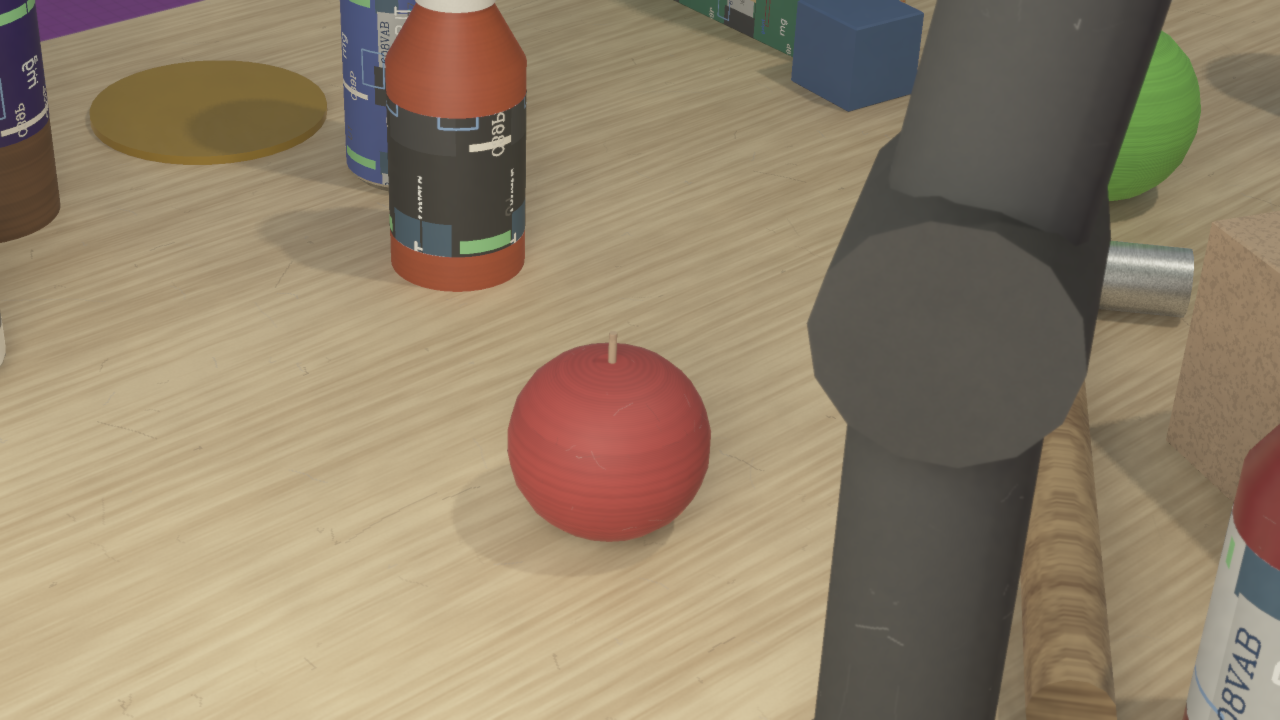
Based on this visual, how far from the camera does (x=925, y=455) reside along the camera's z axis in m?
0.401

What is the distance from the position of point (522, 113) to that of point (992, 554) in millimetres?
364

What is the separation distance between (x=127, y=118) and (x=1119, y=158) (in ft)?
1.394

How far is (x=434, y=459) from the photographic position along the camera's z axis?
665mm

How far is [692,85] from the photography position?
939 millimetres

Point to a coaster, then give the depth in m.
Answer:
(208, 112), 0.882 m

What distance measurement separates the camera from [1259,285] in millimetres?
630

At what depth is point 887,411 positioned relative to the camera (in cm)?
39.9

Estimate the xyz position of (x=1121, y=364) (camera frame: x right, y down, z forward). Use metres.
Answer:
(0.178, 0.002, 0.736)

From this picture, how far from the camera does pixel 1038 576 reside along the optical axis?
587mm

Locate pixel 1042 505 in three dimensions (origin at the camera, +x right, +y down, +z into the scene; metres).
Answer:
(0.124, 0.045, 0.615)

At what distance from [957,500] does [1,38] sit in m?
0.472

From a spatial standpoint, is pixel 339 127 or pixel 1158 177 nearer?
pixel 1158 177

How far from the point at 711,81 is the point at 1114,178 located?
21.3 cm

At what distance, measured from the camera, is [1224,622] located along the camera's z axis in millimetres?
520

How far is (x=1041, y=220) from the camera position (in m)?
0.382

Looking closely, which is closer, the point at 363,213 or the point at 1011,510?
the point at 1011,510
